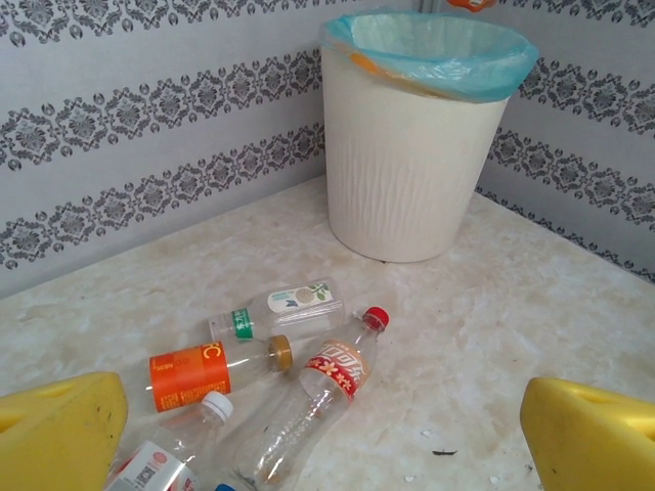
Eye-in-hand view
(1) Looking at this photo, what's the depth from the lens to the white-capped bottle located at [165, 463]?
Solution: Around 33.7 cm.
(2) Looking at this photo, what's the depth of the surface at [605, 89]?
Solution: Around 60.7 cm.
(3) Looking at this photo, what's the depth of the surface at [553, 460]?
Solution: Around 8.3 cm.
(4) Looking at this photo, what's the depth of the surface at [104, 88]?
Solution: Around 51.6 cm.
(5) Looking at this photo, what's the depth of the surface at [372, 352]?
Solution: Around 45.4 cm.
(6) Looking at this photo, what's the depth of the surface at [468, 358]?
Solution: Around 49.1 cm.
